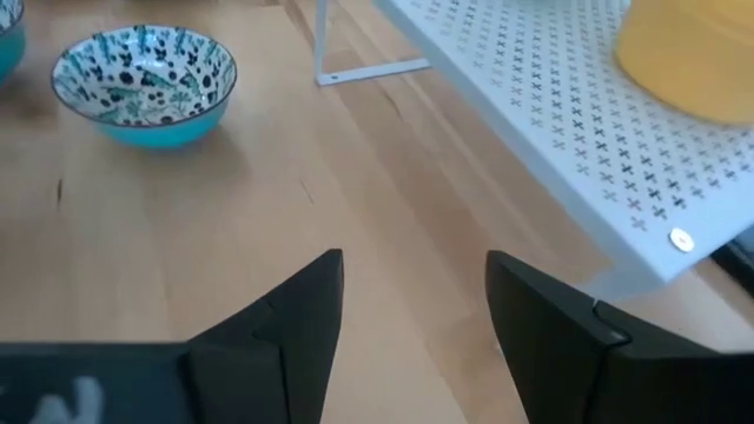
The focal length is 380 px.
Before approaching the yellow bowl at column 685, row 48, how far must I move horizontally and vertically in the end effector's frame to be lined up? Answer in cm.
right: 15.6 and up: 6.7
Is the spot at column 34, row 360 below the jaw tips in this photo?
yes
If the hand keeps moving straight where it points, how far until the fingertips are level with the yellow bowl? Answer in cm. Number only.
12.6
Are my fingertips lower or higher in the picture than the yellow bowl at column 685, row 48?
lower
